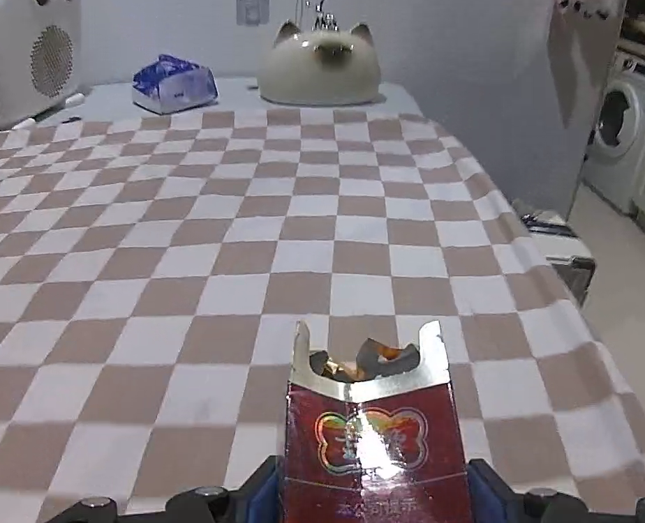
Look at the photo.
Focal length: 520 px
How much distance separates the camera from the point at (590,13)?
79.3 centimeters.

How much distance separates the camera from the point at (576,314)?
29.5 centimeters.

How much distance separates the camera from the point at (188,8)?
84.5 centimeters.

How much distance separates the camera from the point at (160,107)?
67.7 centimeters.

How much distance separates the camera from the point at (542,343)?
28.3 centimeters.

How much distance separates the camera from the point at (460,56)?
89.5 centimeters.

